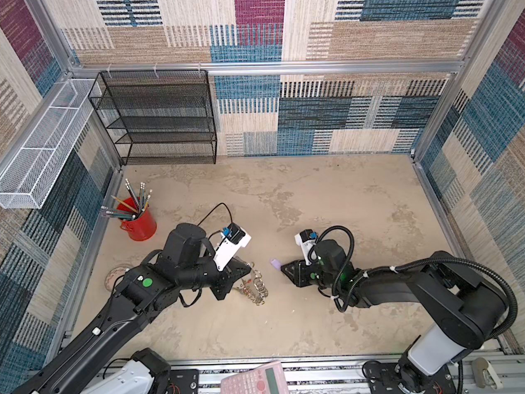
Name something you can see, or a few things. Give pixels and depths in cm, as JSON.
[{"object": "pink calculator", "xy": [266, 385], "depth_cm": 74.0}, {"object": "white wire mesh basket", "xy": [23, 182], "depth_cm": 71.3}, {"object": "black wire mesh shelf", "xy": [167, 117], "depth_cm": 111.5}, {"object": "red pencil cup", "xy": [138, 221], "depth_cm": 92.4}]
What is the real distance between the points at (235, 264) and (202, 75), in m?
0.593
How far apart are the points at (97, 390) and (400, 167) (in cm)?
114.4
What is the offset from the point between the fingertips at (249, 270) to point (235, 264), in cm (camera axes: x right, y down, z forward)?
-2.8, -2.8, -6.1
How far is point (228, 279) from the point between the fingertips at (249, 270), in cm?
11.0
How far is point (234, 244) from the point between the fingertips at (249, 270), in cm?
12.1
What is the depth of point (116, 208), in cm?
95.2
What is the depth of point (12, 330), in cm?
73.3
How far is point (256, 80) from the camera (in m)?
1.021
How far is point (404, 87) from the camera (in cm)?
104.5
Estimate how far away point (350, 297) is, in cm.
67.9
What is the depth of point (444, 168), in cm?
110.6
